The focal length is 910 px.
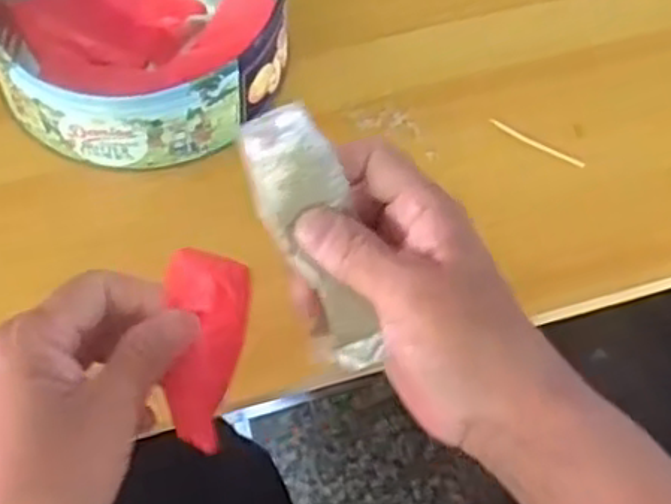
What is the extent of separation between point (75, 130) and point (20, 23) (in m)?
0.121

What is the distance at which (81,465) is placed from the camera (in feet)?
1.037

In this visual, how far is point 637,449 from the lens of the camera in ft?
1.098

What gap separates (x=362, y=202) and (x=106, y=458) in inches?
5.67

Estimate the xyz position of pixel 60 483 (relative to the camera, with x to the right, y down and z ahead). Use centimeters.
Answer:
(-9.4, 7.9, 31.1)

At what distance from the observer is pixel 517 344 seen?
1.108 ft

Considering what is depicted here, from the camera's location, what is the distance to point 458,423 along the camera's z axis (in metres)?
0.348

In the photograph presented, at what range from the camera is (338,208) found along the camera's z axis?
36.2 cm

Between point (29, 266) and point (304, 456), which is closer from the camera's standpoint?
point (29, 266)

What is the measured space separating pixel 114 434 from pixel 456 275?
0.137 meters

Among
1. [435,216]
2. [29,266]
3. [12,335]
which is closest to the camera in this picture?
[12,335]

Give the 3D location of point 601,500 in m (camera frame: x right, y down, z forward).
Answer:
(0.091, 0.085, 0.332)

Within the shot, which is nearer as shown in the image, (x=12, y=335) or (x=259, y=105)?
(x=12, y=335)

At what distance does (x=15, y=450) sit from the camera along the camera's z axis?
1.013ft

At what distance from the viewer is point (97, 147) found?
0.523 meters

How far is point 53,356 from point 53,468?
0.039 m

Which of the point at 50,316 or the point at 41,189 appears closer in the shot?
the point at 50,316

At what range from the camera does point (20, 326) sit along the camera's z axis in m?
0.325

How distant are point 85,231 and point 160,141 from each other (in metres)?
0.098

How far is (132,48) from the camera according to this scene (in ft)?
1.872

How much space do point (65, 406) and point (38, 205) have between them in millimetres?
274

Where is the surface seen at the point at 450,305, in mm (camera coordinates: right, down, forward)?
(41, 19, 339)

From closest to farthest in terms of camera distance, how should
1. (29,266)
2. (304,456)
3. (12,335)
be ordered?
(12,335) < (29,266) < (304,456)
